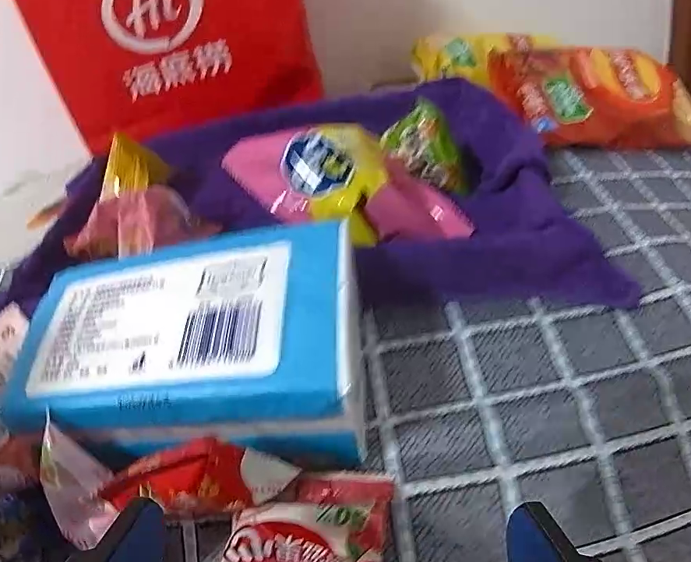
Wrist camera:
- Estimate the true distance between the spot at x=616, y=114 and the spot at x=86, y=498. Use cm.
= 41.0
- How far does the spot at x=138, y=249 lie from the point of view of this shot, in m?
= 0.255
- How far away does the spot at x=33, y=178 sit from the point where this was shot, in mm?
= 512
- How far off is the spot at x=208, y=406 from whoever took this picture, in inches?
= 6.0
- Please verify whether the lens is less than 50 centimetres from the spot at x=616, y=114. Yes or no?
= Yes
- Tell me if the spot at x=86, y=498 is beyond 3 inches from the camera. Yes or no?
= Yes
